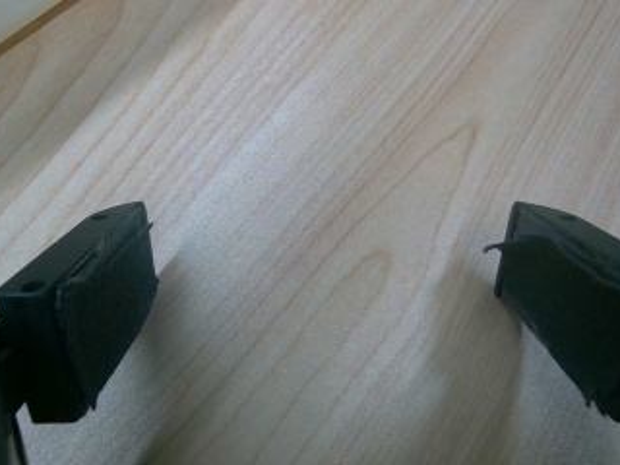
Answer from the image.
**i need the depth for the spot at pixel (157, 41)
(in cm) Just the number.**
13.2

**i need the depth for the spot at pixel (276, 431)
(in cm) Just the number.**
8.8

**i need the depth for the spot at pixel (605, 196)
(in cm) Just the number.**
11.4

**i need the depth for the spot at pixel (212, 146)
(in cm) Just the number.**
11.7

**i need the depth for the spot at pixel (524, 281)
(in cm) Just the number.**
8.6

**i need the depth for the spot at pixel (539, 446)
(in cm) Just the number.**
8.9

